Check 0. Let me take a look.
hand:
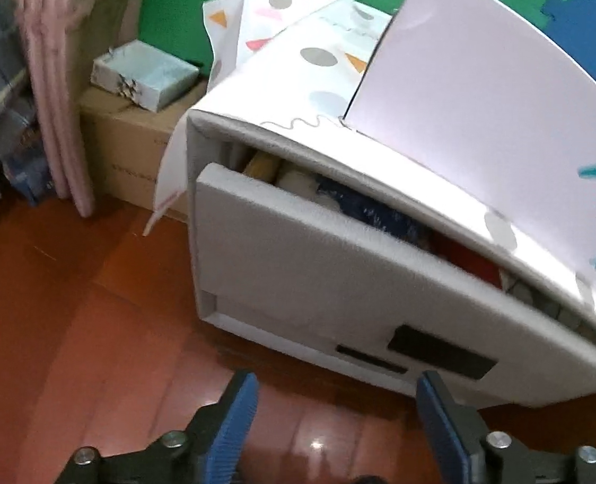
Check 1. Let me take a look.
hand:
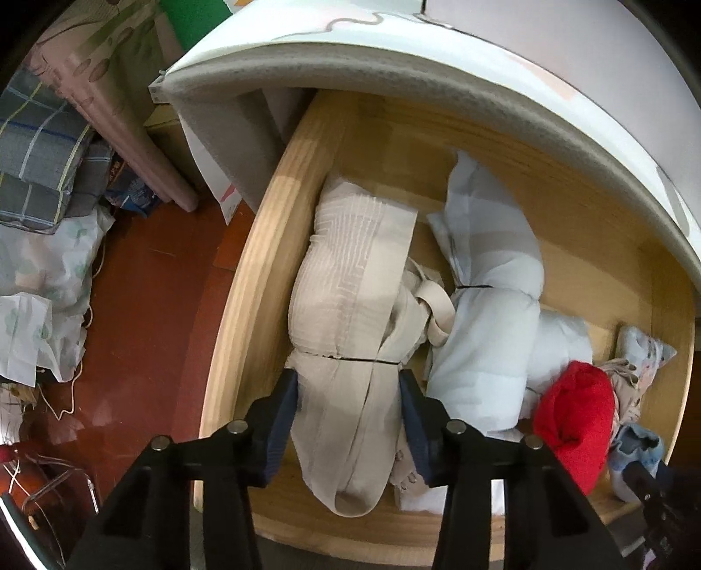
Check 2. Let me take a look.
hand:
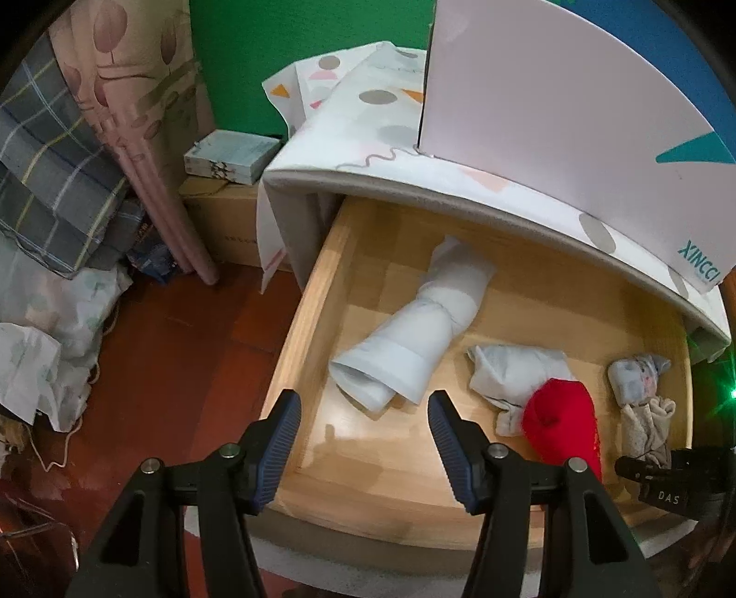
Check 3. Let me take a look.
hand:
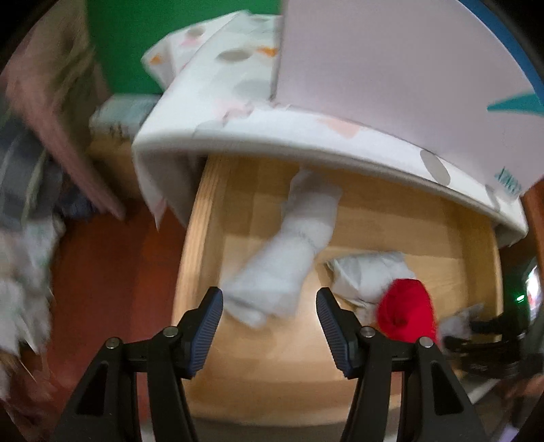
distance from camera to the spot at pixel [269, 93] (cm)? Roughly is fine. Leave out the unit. 11
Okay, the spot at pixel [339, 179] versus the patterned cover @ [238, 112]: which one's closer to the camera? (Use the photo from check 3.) patterned cover @ [238, 112]
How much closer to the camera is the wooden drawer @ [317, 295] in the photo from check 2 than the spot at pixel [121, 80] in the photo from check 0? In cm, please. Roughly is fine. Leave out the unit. 28
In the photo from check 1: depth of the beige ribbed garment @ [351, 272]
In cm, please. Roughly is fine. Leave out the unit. 11
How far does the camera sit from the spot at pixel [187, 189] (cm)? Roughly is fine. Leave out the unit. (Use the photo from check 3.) 16
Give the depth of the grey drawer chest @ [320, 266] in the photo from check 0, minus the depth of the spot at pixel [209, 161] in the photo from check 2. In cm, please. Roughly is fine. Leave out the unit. -24
